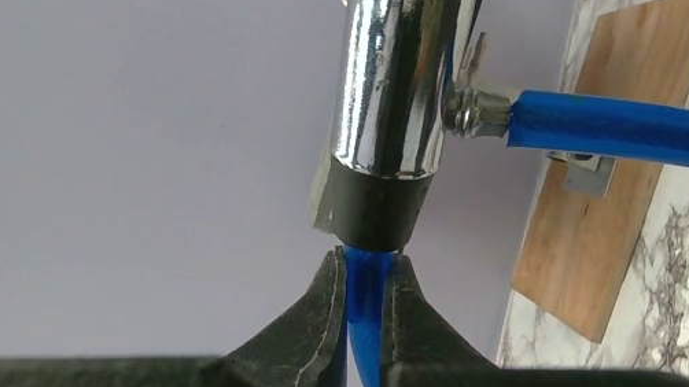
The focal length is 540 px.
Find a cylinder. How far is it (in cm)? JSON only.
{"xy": [409, 11], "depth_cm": 9.7}
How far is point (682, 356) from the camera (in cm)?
53.4
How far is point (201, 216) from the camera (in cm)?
73.9
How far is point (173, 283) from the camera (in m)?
0.73
